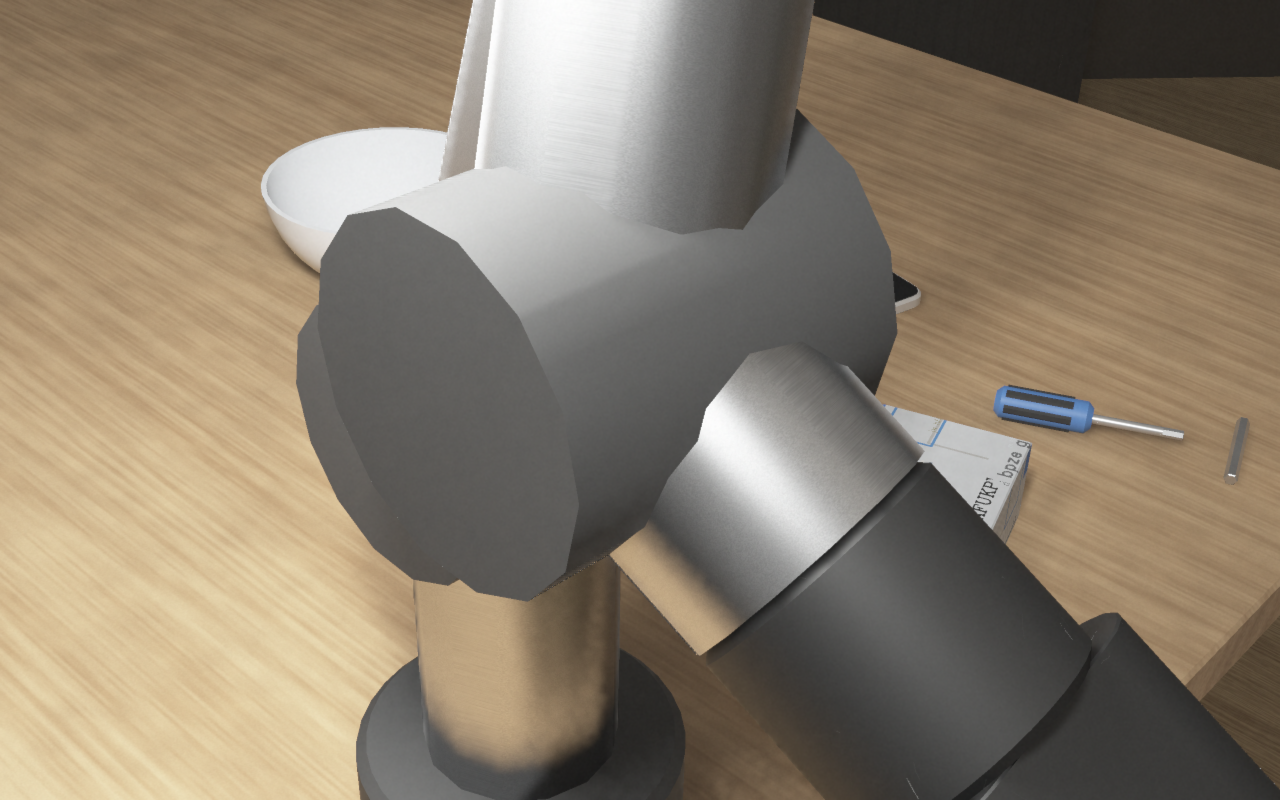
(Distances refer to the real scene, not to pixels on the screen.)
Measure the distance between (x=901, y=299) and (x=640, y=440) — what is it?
23.97 inches

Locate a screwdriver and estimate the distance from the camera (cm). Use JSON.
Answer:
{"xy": [1063, 413], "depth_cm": 82.4}

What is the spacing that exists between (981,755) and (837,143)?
0.813 m

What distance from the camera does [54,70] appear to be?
1.191m

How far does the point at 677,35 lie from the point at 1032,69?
8.052ft

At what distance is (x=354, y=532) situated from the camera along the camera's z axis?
75.5 centimetres

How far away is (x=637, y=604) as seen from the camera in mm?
717

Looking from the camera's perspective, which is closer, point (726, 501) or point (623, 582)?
point (726, 501)

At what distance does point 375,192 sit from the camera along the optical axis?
99.2 cm

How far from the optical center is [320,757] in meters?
0.639

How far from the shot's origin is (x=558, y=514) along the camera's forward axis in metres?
0.337

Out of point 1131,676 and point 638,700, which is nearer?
point 1131,676

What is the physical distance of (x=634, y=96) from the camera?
34.0 cm

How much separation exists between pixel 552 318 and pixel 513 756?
27.8 centimetres

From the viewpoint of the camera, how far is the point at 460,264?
1.080ft

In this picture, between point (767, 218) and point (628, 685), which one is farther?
point (628, 685)

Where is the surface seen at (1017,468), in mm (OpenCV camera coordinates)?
(168, 31, 733)

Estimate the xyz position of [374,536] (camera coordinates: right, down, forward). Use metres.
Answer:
(-0.084, 0.043, 0.520)
